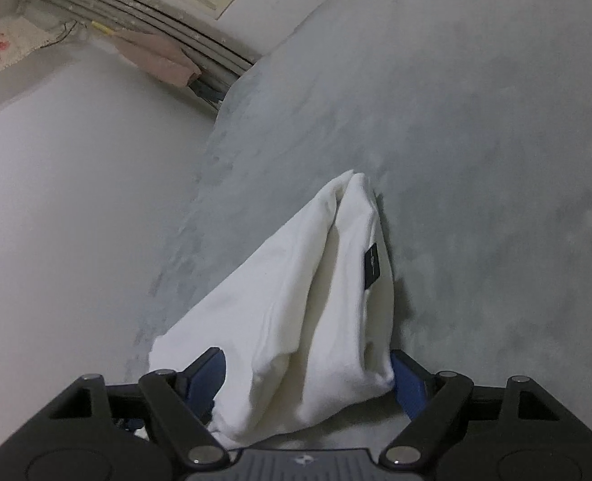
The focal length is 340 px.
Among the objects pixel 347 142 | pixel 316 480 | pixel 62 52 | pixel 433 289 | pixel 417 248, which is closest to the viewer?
pixel 316 480

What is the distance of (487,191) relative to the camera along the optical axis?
0.15 m

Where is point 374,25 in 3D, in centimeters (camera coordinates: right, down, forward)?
(11.6, -33.6, 42.7)

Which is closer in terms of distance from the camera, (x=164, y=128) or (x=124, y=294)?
(x=124, y=294)

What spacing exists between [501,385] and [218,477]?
101 mm

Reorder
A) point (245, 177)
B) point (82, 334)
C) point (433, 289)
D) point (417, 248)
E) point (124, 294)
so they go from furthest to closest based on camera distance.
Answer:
point (124, 294) > point (82, 334) > point (245, 177) > point (417, 248) > point (433, 289)

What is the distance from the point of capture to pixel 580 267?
91 millimetres

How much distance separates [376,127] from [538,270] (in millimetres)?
194

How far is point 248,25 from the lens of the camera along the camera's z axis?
6.738ft

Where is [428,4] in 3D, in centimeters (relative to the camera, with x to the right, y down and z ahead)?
(16.1, -30.4, 31.9)

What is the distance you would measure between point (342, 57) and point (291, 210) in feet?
0.98

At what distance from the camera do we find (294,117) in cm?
46.7

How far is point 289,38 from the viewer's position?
1.10 metres

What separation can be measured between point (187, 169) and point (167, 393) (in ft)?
6.75

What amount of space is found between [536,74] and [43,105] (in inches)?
85.35

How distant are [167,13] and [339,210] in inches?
98.85

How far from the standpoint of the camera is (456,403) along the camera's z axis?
68 millimetres

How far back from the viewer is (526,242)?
116 millimetres

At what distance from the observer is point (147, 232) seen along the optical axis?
1523 millimetres

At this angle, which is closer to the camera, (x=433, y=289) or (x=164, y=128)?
(x=433, y=289)

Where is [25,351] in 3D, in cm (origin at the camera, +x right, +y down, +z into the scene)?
(-97.1, 35.8, 84.4)

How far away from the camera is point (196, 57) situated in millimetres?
2027

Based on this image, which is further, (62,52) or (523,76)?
(62,52)
